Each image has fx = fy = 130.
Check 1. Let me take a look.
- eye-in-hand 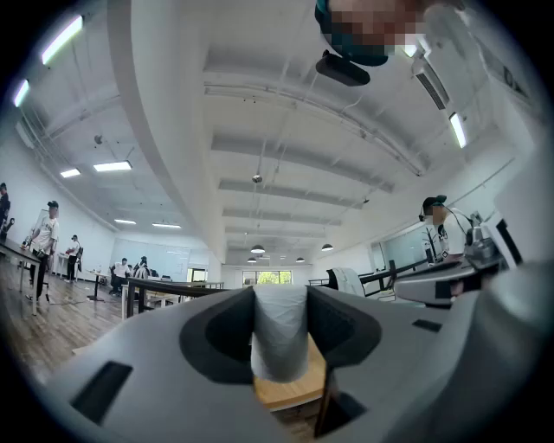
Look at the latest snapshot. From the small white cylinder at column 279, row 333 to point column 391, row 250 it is 6.50 m.
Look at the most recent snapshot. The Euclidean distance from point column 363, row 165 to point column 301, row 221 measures 3.10 m.
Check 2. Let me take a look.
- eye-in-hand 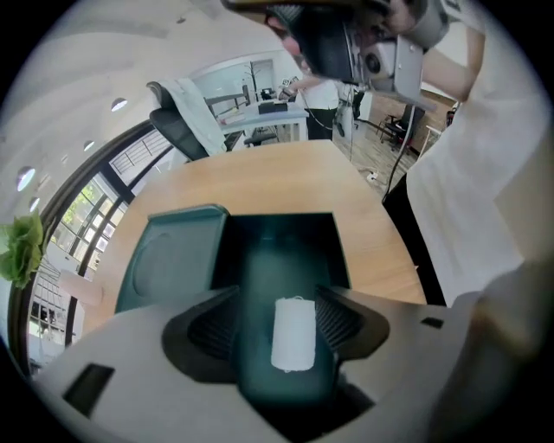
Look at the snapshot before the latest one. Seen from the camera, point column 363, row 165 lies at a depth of 2.92 m.
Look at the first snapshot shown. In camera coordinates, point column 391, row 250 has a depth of 4.38 m.
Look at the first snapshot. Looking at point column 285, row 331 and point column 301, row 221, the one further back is point column 301, row 221.
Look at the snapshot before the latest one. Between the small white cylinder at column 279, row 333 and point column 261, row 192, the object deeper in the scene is point column 261, row 192.
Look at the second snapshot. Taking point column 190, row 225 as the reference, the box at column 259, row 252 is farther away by 0.04 m.
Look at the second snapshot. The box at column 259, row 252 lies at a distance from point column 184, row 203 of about 0.25 m.
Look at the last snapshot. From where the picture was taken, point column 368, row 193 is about 0.23 m away.
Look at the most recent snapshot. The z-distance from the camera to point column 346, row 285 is 0.10 m.
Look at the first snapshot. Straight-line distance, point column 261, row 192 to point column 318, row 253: 4.29 m.
